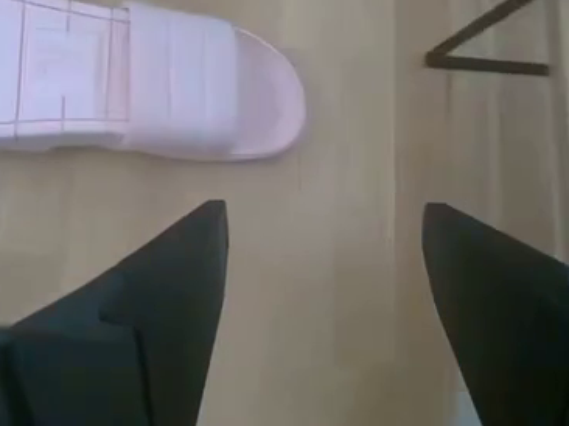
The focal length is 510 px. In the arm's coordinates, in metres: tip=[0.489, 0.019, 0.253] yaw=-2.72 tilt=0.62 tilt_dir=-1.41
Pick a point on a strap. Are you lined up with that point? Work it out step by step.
Strap: at (182, 42)
Spot straight below the gripper: (233, 262)
Gap right in the image ≈ -0.041 m
Gap up in the image ≈ 0.131 m
Image right, in the arm's axes = (cos(yaw), sin(yaw)) = (cos(-2.72), sin(-2.72)) = (-0.912, -0.409)
Image up, in the arm's axes = (-sin(yaw), cos(yaw)) = (0.409, -0.912)
Move = gap right × image right + gap up × image up = -0.041 × (-0.912, -0.409) + 0.131 × (0.409, -0.912) = (0.091, -0.103) m
Goal = tip + move = (0.489, 0.019) + (0.091, -0.103) = (0.580, -0.084) m
Length of the move = √(0.091² + (-0.103)²) = 0.137 m
Lined up (within 0.02 m)? 0.137 ≥ 0.02, so no
